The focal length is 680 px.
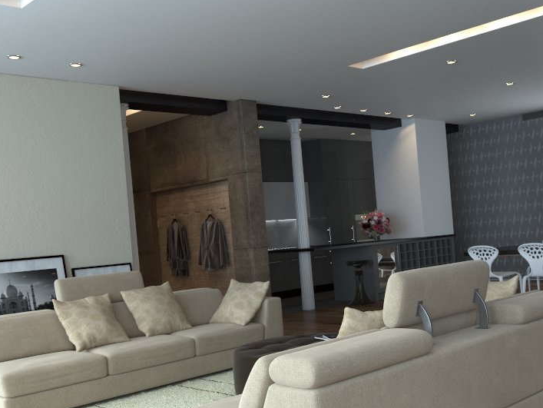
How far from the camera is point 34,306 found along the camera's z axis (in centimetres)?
693

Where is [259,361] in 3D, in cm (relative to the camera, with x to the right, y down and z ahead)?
(-5, 62, 266)

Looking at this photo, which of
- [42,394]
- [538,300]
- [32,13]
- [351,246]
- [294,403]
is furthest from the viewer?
[351,246]

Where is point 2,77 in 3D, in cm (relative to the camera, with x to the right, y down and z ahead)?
(-268, -126, 705)

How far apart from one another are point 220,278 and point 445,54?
4406mm

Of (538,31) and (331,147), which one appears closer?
(538,31)

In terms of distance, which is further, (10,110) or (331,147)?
(331,147)

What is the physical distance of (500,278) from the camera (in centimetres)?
834

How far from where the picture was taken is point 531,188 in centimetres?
1203

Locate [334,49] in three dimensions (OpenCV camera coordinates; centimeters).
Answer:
(64, -156, 697)

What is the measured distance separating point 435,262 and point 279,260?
281cm

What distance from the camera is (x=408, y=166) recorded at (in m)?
11.8

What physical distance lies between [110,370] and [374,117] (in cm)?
746

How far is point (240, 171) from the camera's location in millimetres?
9153

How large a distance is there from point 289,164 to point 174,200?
343cm

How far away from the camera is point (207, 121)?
9657 mm

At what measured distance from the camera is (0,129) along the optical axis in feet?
22.9

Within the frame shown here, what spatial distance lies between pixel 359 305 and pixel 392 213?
242cm

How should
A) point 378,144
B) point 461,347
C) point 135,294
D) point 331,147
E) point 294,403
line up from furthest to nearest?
point 331,147 > point 378,144 > point 135,294 > point 461,347 > point 294,403

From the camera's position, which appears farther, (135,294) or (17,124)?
(17,124)

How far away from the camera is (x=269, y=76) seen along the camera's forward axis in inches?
313

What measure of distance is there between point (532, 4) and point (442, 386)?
167 inches

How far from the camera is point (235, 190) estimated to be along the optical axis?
30.3 ft
